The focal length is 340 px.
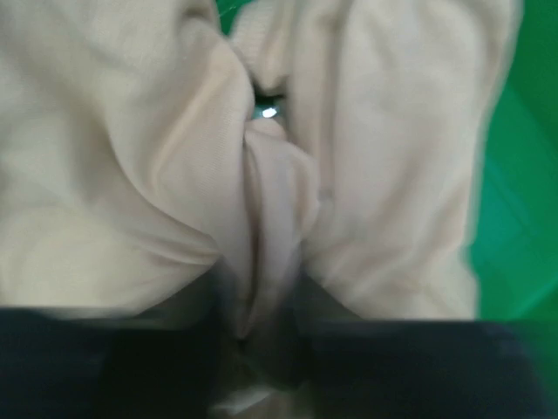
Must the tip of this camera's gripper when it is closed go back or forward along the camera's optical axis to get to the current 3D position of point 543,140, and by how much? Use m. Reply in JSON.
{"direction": "forward", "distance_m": 0.023}

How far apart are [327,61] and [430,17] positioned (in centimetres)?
4.0

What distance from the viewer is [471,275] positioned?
0.17 m

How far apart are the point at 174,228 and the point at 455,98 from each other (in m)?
0.12

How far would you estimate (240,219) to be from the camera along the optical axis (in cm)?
12.1

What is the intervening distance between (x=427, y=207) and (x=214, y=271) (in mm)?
84

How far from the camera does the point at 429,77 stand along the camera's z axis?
0.13 metres

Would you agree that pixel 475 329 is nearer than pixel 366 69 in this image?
Yes

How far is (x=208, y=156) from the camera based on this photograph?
120 millimetres

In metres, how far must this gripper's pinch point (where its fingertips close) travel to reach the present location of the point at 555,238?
0.15

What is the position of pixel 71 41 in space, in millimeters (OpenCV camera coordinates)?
(-74, -61, 121)

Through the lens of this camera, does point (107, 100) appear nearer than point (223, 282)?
No

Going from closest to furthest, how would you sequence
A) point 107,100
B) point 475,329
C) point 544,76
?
point 475,329 → point 107,100 → point 544,76

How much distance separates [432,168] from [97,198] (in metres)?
0.13

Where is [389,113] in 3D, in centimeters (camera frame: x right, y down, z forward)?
(4.2, -3.7, 12.8)

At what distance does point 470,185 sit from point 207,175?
106 millimetres

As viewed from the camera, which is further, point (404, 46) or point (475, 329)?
point (404, 46)

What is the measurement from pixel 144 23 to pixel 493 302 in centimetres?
20.5

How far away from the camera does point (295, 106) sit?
0.13 m

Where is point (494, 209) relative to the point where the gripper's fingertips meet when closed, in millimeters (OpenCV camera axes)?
(118, -19, 26)

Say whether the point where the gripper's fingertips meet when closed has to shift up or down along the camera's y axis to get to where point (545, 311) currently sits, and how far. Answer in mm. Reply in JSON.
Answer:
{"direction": "down", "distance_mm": 35}

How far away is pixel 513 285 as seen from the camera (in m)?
0.18

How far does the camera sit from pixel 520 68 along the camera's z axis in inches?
6.20

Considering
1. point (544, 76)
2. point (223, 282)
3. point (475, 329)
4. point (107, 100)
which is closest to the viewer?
point (475, 329)

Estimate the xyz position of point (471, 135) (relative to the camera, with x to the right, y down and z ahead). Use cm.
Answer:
(7.6, -3.0, 13.3)

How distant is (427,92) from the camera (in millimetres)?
127

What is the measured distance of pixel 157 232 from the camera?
12.6 centimetres
